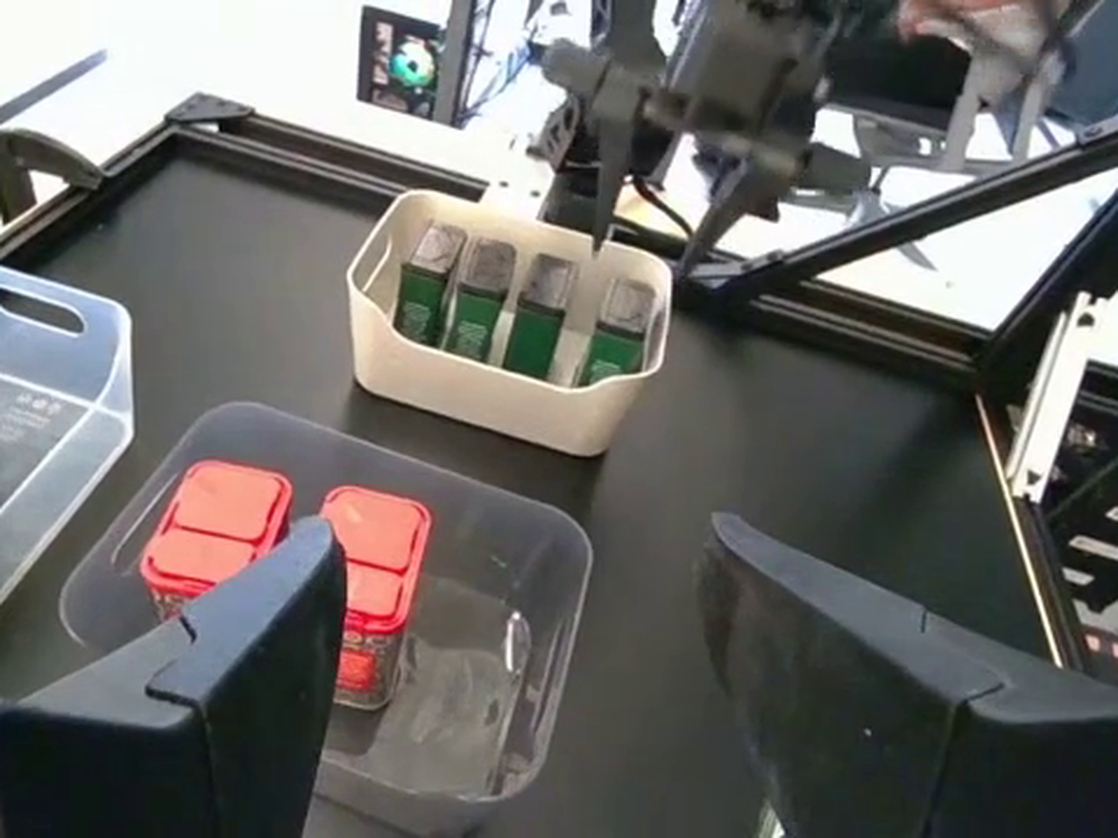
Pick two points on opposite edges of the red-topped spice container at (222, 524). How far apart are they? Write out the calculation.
Physical size ≈ 6.9 cm
Edge pixels: (141, 570), (279, 475)
Size in pixels = √((279 - 141)² + (570 - 475)²) = 168 px
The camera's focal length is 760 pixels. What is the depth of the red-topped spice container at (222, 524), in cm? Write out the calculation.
Depth = focal length × physical size / size in pixels = 760 × 6.9 / 168 = 31.2 cm
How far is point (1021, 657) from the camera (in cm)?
6.5
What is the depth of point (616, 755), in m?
0.362
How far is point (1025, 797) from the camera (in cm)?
5.2
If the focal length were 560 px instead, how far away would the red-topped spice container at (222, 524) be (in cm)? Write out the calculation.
Depth = focal length × physical size / size in pixels = 560 × 6.9 / 168 = 23.0 cm
